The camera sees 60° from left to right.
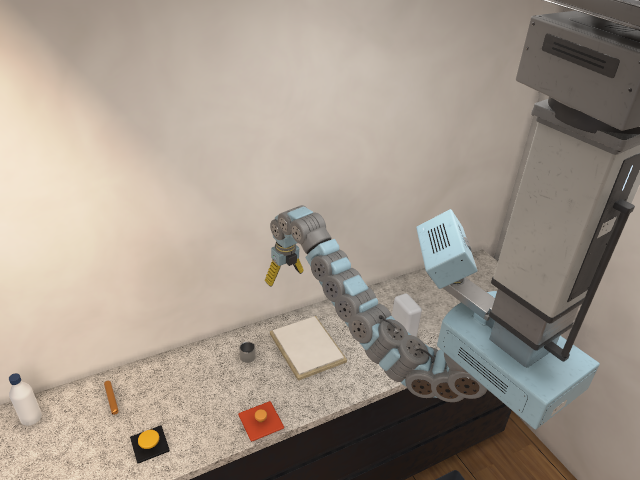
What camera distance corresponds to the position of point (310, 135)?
203.1 cm

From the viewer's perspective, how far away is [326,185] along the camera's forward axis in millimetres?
2195

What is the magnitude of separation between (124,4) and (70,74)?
0.243 meters

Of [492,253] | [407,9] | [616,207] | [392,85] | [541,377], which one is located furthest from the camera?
[492,253]

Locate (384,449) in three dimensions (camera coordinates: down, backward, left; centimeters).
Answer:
(93.3, -249.2, -28.7)

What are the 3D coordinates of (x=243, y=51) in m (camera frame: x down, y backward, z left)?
(-0.587, -1.742, 0.238)

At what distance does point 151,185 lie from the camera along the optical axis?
1844mm

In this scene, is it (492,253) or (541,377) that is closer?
(541,377)

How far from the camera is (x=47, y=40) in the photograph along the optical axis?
1476 mm

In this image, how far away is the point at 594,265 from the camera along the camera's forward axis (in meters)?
1.090

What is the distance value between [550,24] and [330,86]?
1.140m

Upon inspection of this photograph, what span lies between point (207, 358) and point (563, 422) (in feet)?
6.084

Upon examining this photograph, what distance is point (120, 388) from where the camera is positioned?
2117mm

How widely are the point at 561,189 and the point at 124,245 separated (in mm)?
1442

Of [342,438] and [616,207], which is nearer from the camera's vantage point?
[616,207]

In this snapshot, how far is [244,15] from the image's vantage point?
5.519ft

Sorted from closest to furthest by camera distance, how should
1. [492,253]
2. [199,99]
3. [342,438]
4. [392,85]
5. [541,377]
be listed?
[541,377] < [199,99] < [392,85] < [342,438] < [492,253]

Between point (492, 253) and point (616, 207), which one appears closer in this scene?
point (616, 207)

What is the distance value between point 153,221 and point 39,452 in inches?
34.17

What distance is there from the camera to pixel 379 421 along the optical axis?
2333 millimetres

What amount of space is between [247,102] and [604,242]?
1195 millimetres

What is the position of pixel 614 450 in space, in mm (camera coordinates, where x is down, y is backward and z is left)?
(977, -2597, -1368)

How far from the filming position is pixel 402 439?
2.520 metres
